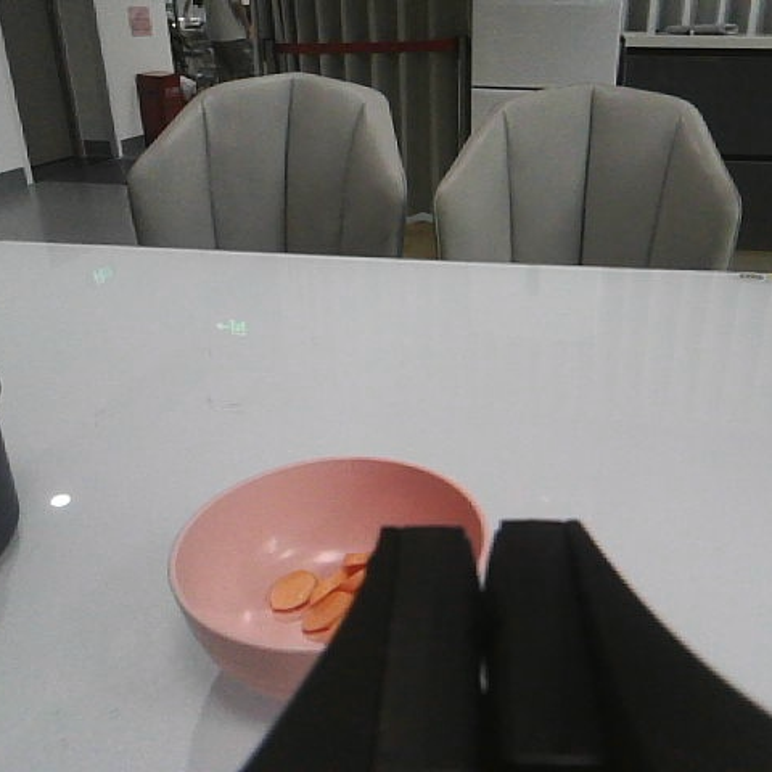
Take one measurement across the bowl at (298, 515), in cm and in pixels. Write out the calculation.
Physical size ~ 13.2 cm
Edge pixels: (194, 635), (433, 471)
Size in the image = sqrt((433 - 194)**2 + (635 - 471)**2) = 290 px
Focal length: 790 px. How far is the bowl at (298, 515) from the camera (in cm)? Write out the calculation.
Depth = focal length * physical size / size in the image = 790 * 13.2 / 290 = 36.0 cm
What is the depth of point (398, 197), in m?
1.208
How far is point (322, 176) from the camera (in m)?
1.292
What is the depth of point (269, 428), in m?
0.544
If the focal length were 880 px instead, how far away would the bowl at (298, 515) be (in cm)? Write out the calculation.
Depth = focal length * physical size / size in the image = 880 * 13.2 / 290 = 40.1 cm
